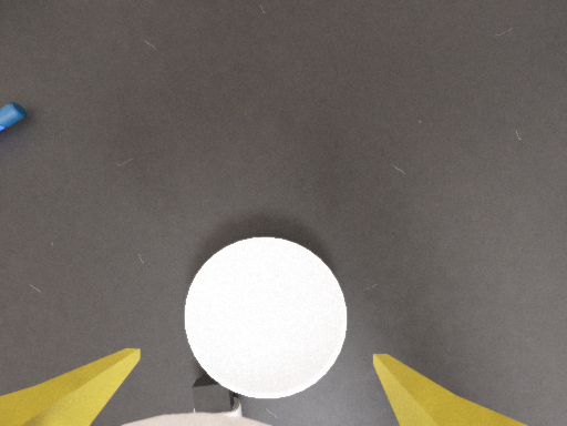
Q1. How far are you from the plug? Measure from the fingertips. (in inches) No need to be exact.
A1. My estimate: 4in.

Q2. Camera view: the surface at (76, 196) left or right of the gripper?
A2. Left, judging by the image.

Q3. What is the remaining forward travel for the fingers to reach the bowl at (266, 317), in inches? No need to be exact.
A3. Approximately 3in.

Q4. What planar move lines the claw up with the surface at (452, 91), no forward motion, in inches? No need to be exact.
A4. Needs 4in to the right and 5in up to point at the surface at (452, 91).

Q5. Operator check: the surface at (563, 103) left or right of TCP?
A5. I'd say right.

